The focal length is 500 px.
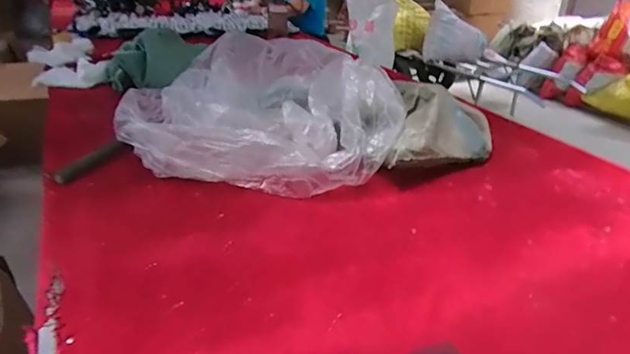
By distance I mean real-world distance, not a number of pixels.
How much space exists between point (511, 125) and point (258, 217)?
35.49 inches

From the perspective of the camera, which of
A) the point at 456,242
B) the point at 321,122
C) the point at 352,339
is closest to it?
the point at 352,339

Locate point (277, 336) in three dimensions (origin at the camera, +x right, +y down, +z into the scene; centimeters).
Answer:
(-4.9, 20.7, 65.1)

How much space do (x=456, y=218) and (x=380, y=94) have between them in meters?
0.302

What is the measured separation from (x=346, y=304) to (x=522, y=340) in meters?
0.239

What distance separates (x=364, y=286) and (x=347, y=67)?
518 mm

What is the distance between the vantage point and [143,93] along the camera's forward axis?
1234 millimetres

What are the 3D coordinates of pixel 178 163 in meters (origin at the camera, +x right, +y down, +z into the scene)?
(-0.276, -0.027, 1.009)

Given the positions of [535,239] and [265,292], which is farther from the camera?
[535,239]

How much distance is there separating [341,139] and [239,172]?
0.225 m

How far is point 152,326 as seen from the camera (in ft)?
2.116

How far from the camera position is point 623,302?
75.0 cm

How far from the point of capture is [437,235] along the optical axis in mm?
894

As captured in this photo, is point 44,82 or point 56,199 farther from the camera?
point 44,82

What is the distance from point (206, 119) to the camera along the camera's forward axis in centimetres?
108.8

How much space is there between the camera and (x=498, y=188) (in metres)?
1.079

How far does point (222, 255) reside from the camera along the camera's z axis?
81.5 cm

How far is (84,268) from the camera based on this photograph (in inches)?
29.18

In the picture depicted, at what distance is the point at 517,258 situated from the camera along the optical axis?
0.837 meters

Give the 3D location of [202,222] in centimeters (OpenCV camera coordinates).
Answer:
(-20.3, 8.3, 90.7)

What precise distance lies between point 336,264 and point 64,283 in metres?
0.395

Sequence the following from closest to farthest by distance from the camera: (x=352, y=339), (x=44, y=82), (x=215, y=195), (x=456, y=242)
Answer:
1. (x=352, y=339)
2. (x=456, y=242)
3. (x=215, y=195)
4. (x=44, y=82)

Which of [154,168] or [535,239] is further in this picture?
[154,168]
